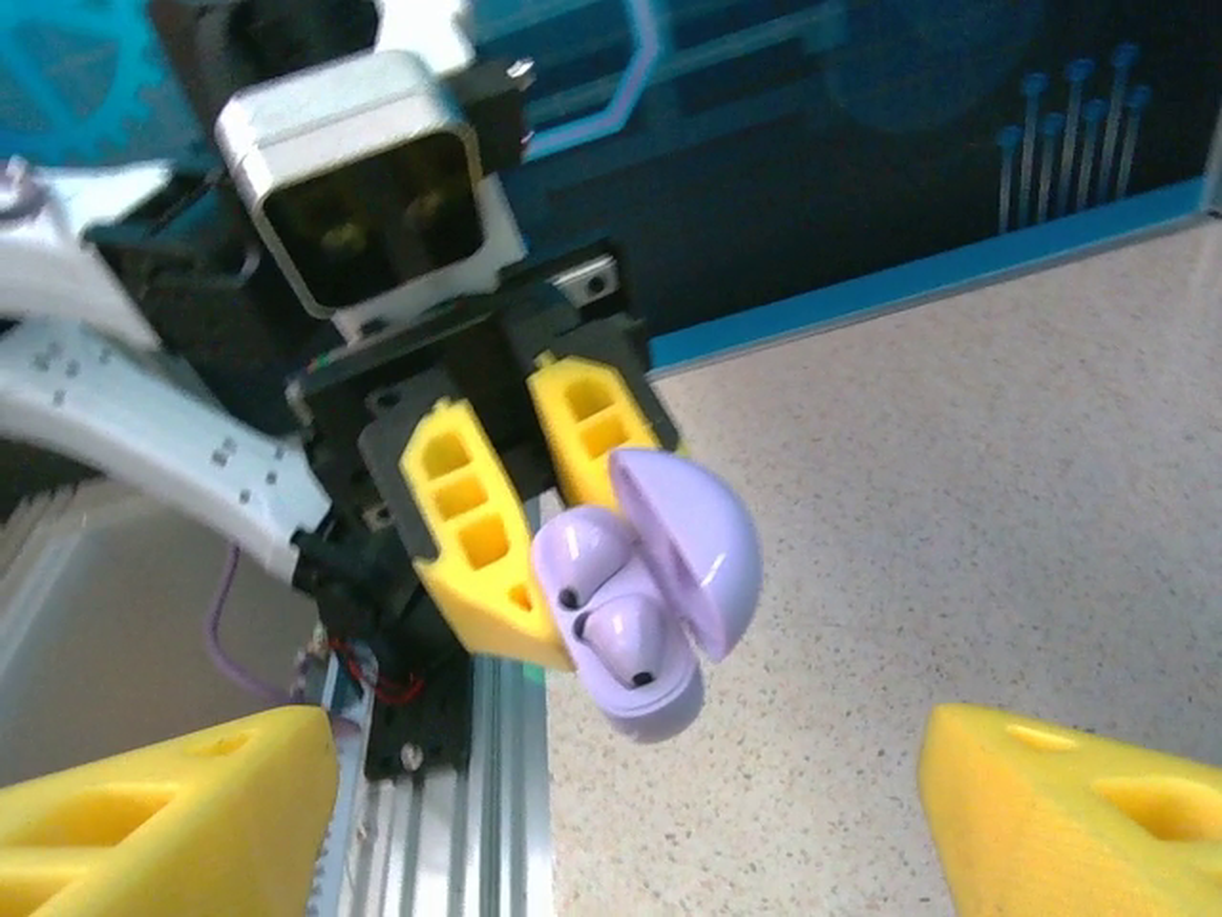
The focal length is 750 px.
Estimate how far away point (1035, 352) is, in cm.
58.7
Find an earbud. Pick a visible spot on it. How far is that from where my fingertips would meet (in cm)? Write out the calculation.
Where the fingertips would meet: pixel (624, 743), depth ≈ 9.3 cm
Earbud: pixel (621, 631), depth ≈ 12.9 cm
Ahead = object depth - fingertip depth = 12.9 - 9.3 = 3.6 cm
Right of the fingertips ≈ 0.0 cm
Down from the fingertips ≈ -0.6 cm
Straight-line distance = sqrt(ahead^2 + right^2 + down^2) = sqrt(3.6^2 + 0.0^2 + (-0.6)^2) = 3.6 cm
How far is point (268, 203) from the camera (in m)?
0.13
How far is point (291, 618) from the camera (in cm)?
61.0
